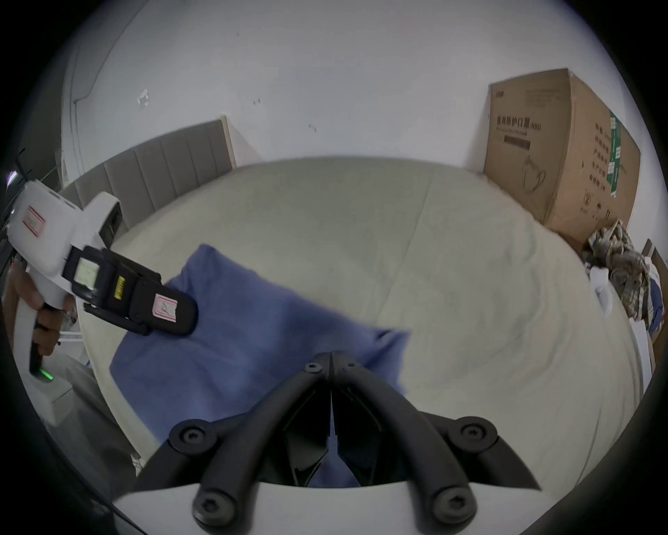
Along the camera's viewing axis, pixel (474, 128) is 64.8 cm out.
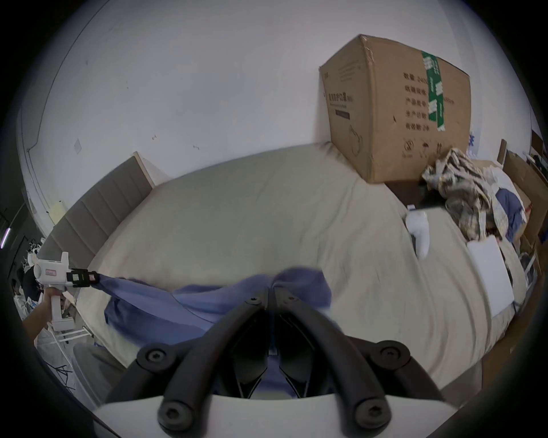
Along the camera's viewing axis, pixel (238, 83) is 74.1 cm out.
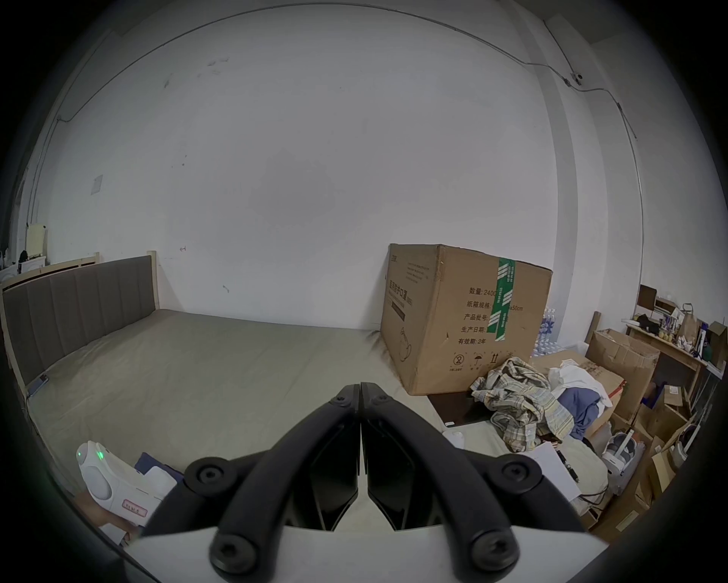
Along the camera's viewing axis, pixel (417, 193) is 110.6 cm out.
